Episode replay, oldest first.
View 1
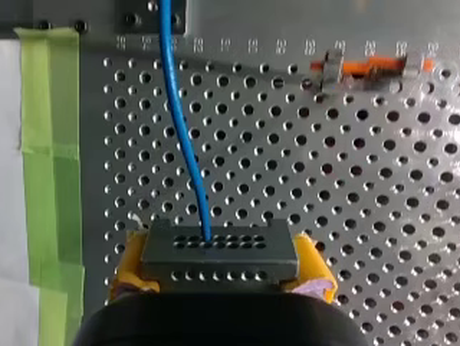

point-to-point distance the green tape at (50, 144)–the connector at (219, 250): 28 cm
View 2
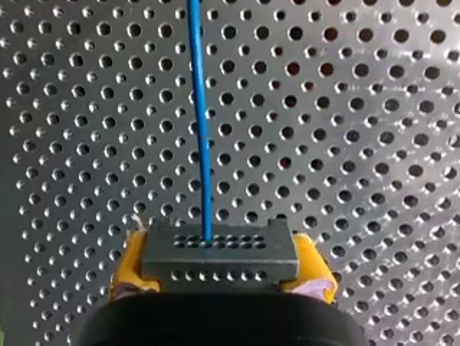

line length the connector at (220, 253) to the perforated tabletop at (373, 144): 19 cm
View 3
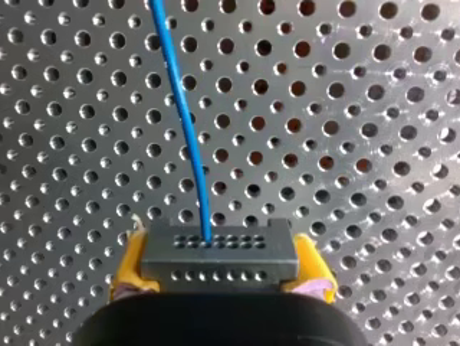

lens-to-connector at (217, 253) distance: 12 cm
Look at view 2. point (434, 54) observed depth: 26 cm
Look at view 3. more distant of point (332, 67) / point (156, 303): point (332, 67)
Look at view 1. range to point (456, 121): 30 cm
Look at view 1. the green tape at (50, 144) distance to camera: 35 cm
